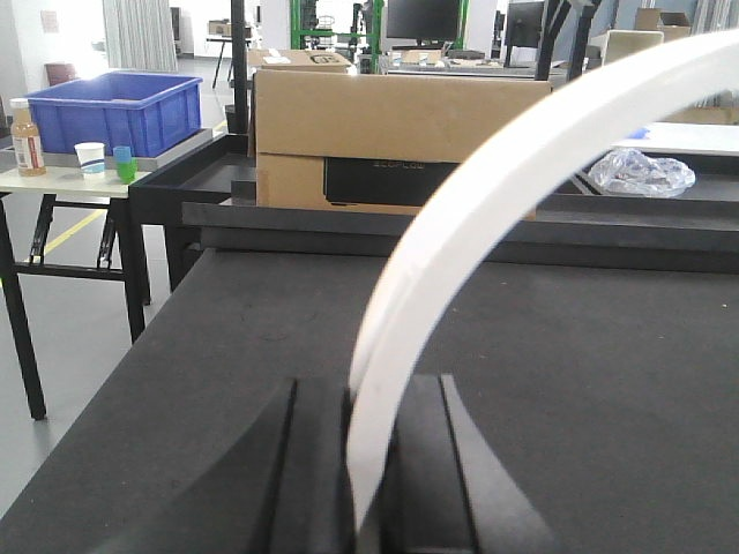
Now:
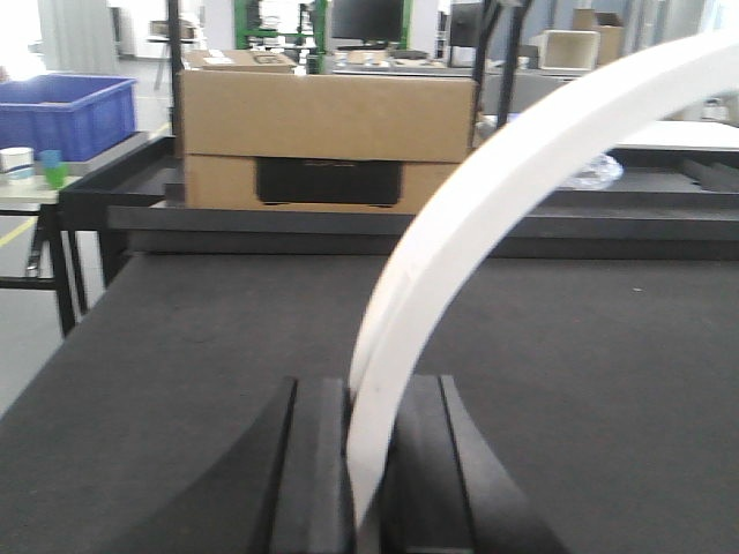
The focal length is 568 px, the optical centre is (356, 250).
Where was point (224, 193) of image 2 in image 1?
[294, 192]
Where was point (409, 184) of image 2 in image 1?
hidden
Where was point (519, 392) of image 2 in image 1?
[603, 408]
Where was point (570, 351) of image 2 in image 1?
[656, 367]
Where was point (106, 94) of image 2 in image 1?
[174, 92]
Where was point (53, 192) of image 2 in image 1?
[124, 186]
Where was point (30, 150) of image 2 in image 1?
[103, 146]
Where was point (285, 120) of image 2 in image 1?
[358, 121]
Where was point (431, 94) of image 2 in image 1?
[508, 95]
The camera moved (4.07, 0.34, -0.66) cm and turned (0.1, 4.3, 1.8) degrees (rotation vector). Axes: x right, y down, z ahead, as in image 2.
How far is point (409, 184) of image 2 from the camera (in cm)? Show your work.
Same point in image 1: hidden, so can't triangulate
Depth by eye ≈ 95.4 cm
